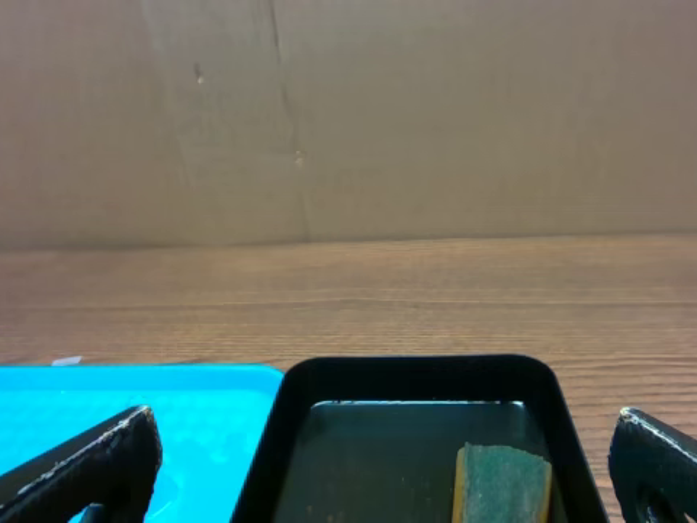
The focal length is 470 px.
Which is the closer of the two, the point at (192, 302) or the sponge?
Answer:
sponge
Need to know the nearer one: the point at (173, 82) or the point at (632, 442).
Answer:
point at (632, 442)
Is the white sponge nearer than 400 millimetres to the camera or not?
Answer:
No white sponge visible
